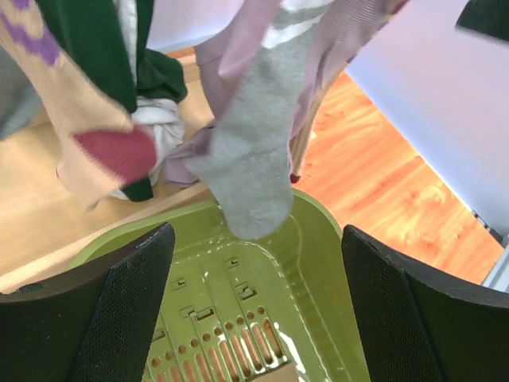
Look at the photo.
Operator: Am I to the right of the olive basket located at (318, 263), meaning I should slide left?
Robot: no
Operator: Quick check: fingertips to the grey sock located at (250, 151), along the approach axis, how far? Use millimetres. Digits only.
Robot: 97
Operator: Determine the left-right offset of the grey sock located at (250, 151) from the fingertips. Use millimetres.
Robot: left by 6
